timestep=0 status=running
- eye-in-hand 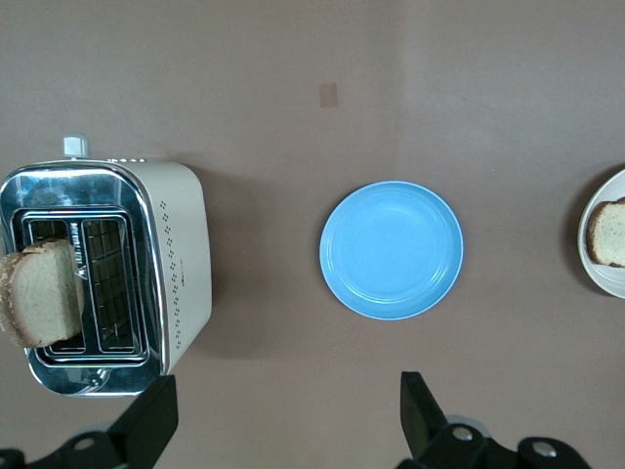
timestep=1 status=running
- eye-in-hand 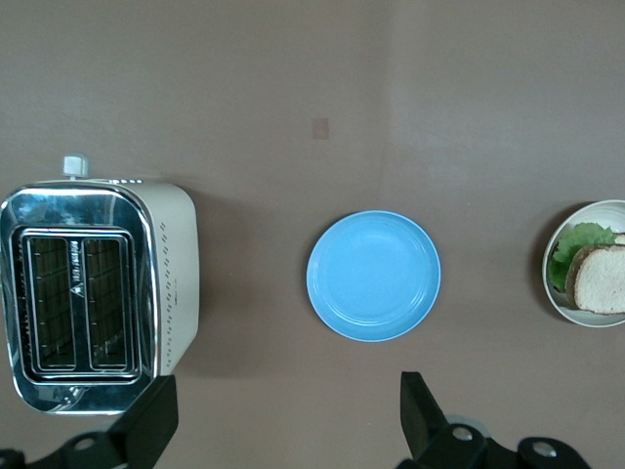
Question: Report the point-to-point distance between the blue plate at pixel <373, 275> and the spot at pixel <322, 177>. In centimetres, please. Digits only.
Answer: 16

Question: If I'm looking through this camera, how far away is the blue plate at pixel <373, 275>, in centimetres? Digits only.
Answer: 57

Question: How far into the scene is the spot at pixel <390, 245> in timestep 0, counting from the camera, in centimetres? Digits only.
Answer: 54

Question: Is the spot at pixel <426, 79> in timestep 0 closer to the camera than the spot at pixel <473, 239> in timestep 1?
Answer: yes

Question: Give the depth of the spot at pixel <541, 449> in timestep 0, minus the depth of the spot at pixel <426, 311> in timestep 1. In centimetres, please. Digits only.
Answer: -47

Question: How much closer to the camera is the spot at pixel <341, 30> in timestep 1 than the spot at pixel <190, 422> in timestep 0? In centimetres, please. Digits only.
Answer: 9

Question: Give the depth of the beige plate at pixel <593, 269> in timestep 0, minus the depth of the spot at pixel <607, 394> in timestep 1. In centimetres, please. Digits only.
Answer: -10

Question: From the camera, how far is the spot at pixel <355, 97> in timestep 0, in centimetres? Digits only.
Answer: 51

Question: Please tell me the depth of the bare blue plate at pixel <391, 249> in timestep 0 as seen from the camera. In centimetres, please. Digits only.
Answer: 54

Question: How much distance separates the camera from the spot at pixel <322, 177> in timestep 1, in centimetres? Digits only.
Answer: 55

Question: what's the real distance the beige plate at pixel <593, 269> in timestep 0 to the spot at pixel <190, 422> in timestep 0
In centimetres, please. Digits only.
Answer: 65

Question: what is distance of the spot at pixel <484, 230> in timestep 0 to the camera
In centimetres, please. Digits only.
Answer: 54

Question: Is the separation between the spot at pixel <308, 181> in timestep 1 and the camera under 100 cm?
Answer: yes

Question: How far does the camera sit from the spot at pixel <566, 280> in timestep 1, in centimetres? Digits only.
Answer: 54

